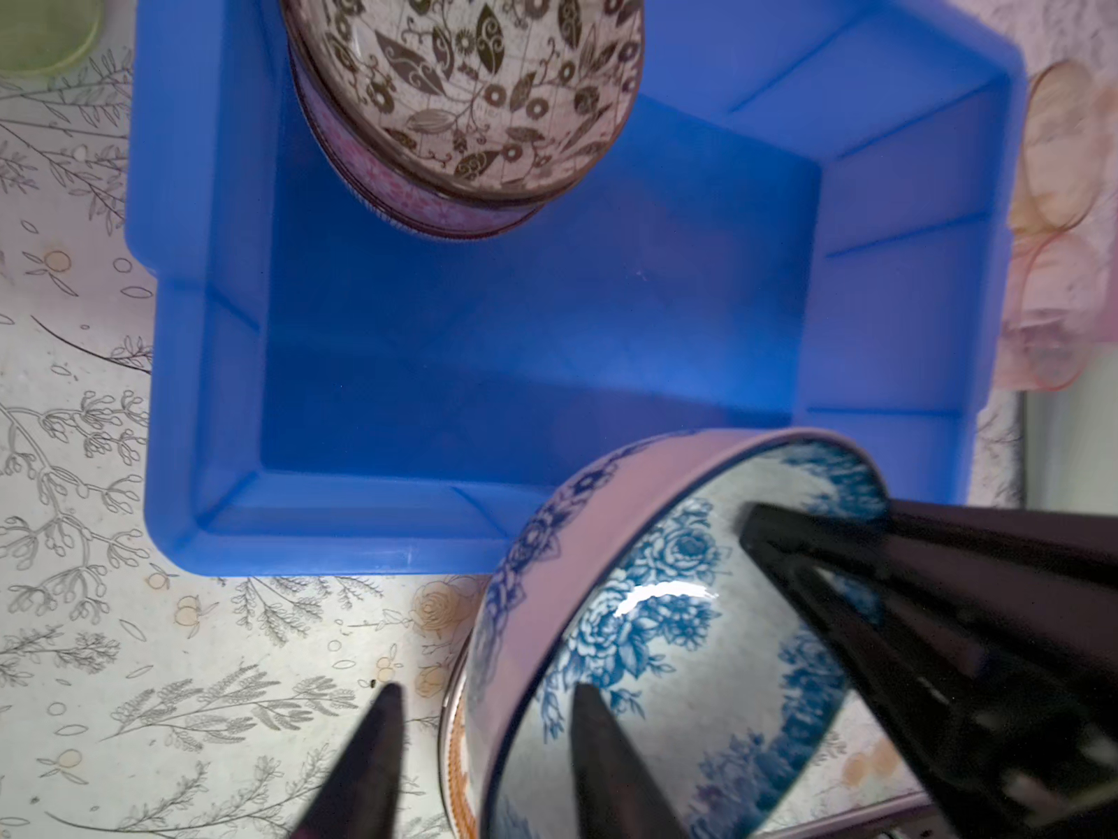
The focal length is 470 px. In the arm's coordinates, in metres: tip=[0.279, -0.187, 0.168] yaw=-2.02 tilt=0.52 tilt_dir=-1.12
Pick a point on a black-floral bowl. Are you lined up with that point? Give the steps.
Black-floral bowl: at (469, 88)
Spot straight below the gripper: (485, 713)
Offset right in the image ≈ 0.032 m, ignoring height (the point only appears left of the landing spot because of the viewpoint)
Offset up in the image ≈ 0.180 m
Image right, in the arm's axes = (cos(yaw), sin(yaw)) = (cos(-2.02), sin(-2.02)) = (-0.434, -0.901)
Image up, in the arm's axes = (-sin(yaw), cos(yaw)) = (0.901, -0.434)
Move = offset right × image right + offset up × image up = 0.032 × (-0.434, -0.901) + 0.180 × (0.901, -0.434) = (0.148, -0.107) m
Target = tip + move = (0.279, -0.187) + (0.148, -0.107) = (0.427, -0.294) m
Length of the move = √(0.148² + (-0.107)²) = 0.183 m
Lined up (within 0.02 m)? 0.183 ≥ 0.02, so no
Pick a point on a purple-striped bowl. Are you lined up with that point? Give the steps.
Purple-striped bowl: at (419, 203)
Spot straight below the gripper: (485, 713)
Offset right in the image ≈ 0.004 m
Offset up in the image ≈ 0.121 m
Image right, in the arm's axes = (cos(yaw), sin(yaw)) = (cos(-2.02), sin(-2.02)) = (-0.434, -0.901)
Image up, in the arm's axes = (-sin(yaw), cos(yaw)) = (0.901, -0.434)
Move = offset right × image right + offset up × image up = 0.004 × (-0.434, -0.901) + 0.121 × (0.901, -0.434) = (0.107, -0.056) m
Target = tip + move = (0.279, -0.187) + (0.107, -0.056) = (0.386, -0.243) m
Length of the move = √(0.107² + (-0.056)²) = 0.121 m
Lined up (within 0.02 m)? 0.121 ≥ 0.02, so no
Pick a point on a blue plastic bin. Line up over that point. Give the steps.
Blue plastic bin: at (492, 348)
Spot straight below the gripper: (485, 713)
Offset right in the image ≈ 0.059 m
Offset up in the image ≈ 0.087 m
Image right, in the arm's axes = (cos(yaw), sin(yaw)) = (cos(-2.02), sin(-2.02)) = (-0.434, -0.901)
Image up, in the arm's axes = (-sin(yaw), cos(yaw)) = (0.901, -0.434)
Move = offset right × image right + offset up × image up = 0.059 × (-0.434, -0.901) + 0.087 × (0.901, -0.434) = (0.053, -0.091) m
Target = tip + move = (0.279, -0.187) + (0.053, -0.091) = (0.332, -0.278) m
Length of the move = √(0.053² + (-0.091)²) = 0.105 m
Lined up already (within 0.02 m)? 0.105 ≥ 0.02, so no
